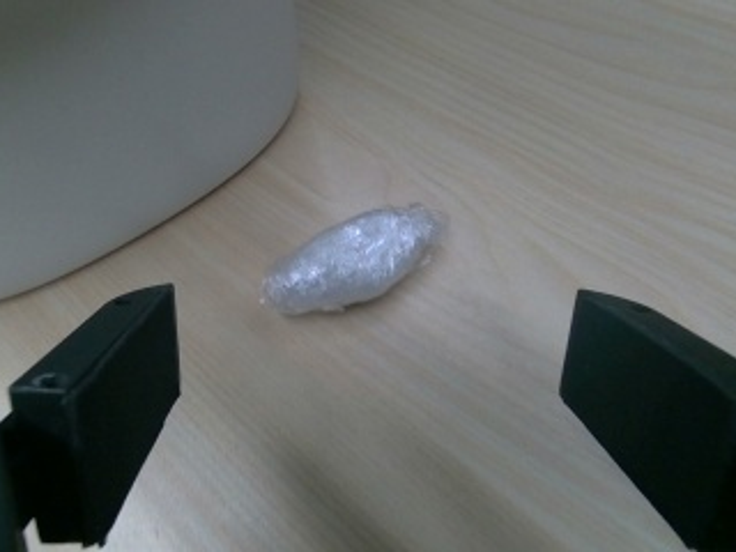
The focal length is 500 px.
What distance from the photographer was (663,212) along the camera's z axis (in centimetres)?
17.5

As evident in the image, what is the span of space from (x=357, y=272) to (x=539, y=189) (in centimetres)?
7.5

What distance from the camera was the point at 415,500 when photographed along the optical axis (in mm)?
130

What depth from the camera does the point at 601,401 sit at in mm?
90

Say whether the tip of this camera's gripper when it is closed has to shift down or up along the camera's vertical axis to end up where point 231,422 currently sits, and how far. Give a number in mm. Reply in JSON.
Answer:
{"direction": "down", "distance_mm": 35}

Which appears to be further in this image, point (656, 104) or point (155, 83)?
point (656, 104)

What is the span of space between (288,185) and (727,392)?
0.145 metres

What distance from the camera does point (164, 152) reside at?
0.152m

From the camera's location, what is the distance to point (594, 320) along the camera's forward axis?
0.092 m

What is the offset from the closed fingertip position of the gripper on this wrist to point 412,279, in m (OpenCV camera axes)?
(0.016, -0.005, 0.049)

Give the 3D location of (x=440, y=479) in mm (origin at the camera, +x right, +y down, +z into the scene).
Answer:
(19, 53, 132)

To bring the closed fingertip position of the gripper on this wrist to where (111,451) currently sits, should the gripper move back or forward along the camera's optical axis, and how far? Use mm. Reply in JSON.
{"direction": "back", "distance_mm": 45}

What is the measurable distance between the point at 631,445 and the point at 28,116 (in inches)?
5.77

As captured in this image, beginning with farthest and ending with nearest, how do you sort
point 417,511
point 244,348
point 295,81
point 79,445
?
point 295,81 → point 244,348 → point 417,511 → point 79,445

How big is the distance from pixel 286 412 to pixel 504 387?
0.203 ft

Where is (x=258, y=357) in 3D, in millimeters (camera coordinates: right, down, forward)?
(-33, 25, 149)

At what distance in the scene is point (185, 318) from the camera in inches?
6.12

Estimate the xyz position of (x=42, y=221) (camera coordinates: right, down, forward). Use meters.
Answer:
(-0.097, -0.016, 0.140)

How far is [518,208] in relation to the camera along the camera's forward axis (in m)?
0.176

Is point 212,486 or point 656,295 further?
point 656,295

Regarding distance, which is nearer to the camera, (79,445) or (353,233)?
(79,445)

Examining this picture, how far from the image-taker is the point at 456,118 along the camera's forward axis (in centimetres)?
19.8

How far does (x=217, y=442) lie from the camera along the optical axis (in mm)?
136

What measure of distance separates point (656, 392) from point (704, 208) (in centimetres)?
12.5

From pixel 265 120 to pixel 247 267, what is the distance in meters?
0.056

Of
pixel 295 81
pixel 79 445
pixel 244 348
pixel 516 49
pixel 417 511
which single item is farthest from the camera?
pixel 516 49

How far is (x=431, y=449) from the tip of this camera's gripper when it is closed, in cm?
5.0
